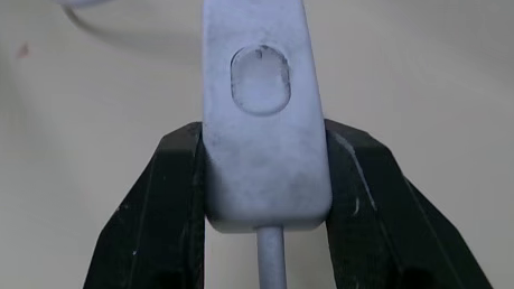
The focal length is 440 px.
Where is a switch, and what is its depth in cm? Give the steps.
Pixel: (261, 105)
Endpoints: (231, 80), (289, 80)
Apparent size = 289 - 231 = 58 px
Real size ~ 1.2 cm
Distance = focal length * real size / apparent size = 440 * 1.2 / 58 = 9.1 cm
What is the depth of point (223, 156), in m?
0.083
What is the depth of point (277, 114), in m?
0.085
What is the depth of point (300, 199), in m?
0.079
